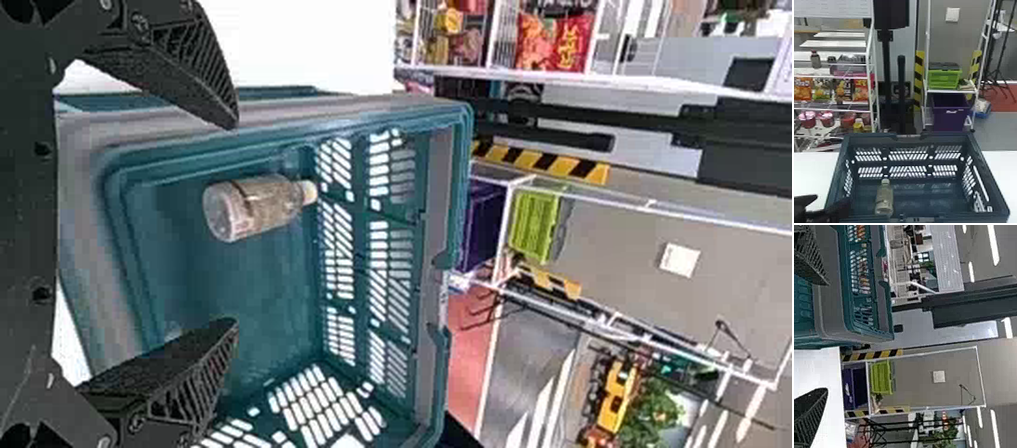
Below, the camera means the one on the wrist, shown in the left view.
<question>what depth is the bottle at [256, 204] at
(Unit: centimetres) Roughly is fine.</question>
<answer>44</answer>
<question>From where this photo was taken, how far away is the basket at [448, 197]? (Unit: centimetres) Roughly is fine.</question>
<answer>41</answer>
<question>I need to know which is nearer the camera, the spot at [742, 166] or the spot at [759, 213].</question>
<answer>spot at [742, 166]</answer>
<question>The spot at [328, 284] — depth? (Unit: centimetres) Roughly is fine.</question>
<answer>60</answer>
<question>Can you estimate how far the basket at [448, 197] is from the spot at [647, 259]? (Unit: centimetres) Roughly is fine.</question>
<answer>188</answer>
